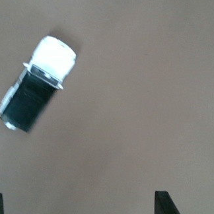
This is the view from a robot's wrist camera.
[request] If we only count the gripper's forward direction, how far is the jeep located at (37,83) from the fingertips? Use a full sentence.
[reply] The forward distance from the fingertips along the approach axis to the jeep located at (37,83) is 17.3 centimetres.
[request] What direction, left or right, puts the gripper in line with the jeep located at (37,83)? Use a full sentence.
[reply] To grasp the jeep located at (37,83), the jaws have to slide left.
